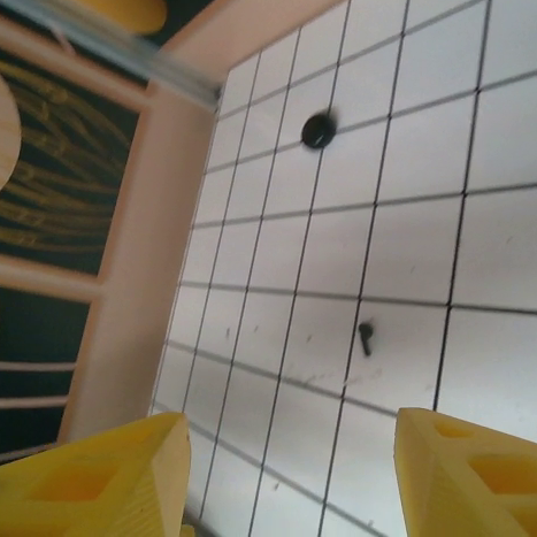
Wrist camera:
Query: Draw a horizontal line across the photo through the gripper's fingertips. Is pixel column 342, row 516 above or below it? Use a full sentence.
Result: In the photo, pixel column 342, row 516 is below the gripper's fingertips.
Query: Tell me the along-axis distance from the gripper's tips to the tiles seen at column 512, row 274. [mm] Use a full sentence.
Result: The approach depth from the fingertips to the tiles seen at column 512, row 274 is about 242mm.
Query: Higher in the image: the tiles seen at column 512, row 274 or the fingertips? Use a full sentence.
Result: The tiles seen at column 512, row 274 is higher in the image.
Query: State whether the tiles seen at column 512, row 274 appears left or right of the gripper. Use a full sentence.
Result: The tiles seen at column 512, row 274 is positioned to the gripper's right.
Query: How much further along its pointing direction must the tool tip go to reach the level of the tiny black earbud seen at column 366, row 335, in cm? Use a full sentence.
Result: The approach-axis offset between the TCP and the tiny black earbud seen at column 366, row 335 is 29.3cm.
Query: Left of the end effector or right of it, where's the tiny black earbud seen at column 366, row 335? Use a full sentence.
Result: To line up with the tiny black earbud seen at column 366, row 335, the gripper must shift right.
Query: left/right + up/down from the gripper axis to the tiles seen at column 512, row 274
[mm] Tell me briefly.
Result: It's 175mm to the right and 89mm down.
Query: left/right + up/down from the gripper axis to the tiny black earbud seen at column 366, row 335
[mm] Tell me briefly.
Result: Move 78mm to the right and 181mm down.
